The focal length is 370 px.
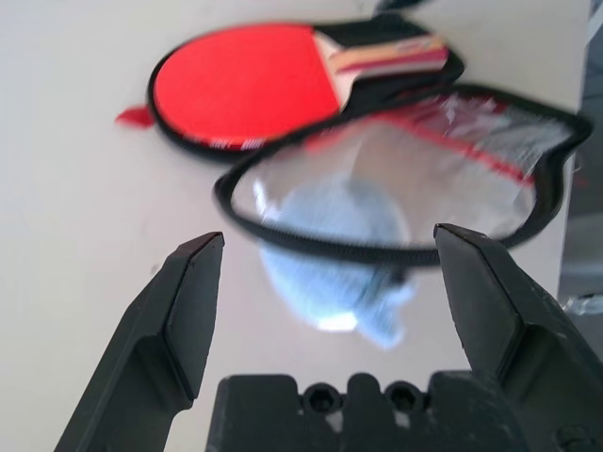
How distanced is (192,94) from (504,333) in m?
0.30

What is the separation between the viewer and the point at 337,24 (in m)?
0.38

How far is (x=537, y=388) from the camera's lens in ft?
0.26

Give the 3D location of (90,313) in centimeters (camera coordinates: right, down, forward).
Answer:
(-13.0, 5.3, 23.1)

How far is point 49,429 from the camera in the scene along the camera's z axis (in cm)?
19.9

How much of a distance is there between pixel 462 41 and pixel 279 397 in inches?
17.07

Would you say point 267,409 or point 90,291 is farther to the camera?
point 90,291

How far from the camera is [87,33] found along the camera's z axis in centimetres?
37.2

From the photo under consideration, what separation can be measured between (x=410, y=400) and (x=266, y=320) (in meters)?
0.18

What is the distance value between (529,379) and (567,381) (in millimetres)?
11

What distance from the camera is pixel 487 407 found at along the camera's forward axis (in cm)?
5.9

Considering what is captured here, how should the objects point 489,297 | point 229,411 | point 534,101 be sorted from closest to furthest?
point 229,411, point 489,297, point 534,101

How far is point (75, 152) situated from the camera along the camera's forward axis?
0.29 meters

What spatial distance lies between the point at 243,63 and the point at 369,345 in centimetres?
26.0

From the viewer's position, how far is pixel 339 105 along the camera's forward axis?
0.31m

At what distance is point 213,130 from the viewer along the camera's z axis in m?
0.29

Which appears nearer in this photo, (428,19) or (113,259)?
(113,259)

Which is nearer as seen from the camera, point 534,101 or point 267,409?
point 267,409

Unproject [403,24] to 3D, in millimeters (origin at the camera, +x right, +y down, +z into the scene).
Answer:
(105, -208, 383)

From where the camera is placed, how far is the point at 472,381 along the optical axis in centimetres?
6.3

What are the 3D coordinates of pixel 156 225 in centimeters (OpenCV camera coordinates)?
(-10.2, -0.1, 26.4)

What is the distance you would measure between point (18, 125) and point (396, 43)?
34.2cm

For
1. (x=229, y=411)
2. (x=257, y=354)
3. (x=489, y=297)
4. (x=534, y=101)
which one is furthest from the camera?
(x=534, y=101)
